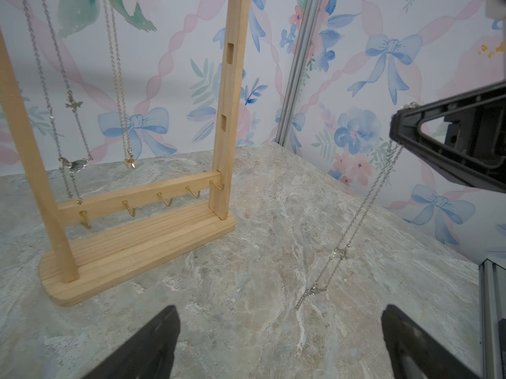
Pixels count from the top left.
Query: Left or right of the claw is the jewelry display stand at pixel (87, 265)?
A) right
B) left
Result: B
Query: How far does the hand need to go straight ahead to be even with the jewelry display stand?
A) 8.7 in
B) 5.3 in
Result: B
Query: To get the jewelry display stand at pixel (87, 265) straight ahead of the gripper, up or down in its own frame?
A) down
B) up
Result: A
